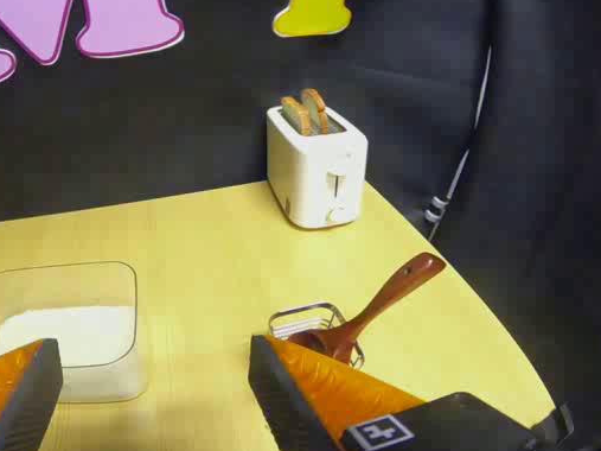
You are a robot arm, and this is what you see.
1. Compute the norm of the vector from the spoon @ (369, 310) to pixel (384, 165). In m, please.
0.557 m
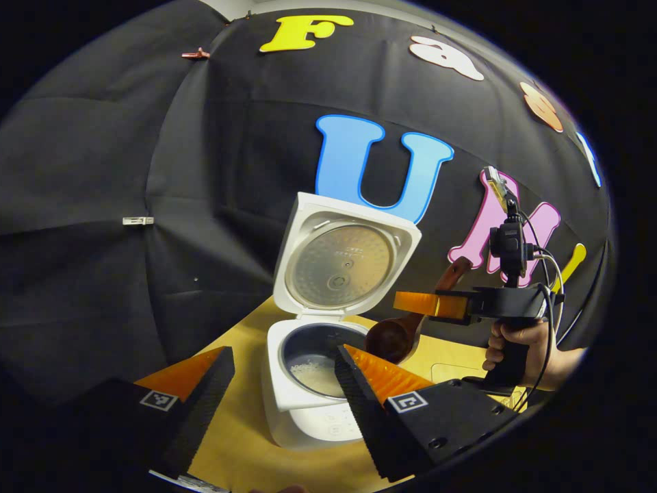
2. Compute the norm of the vector from the white rice cooker @ (306, 416) to pixel (198, 203). In m, please.
0.689 m
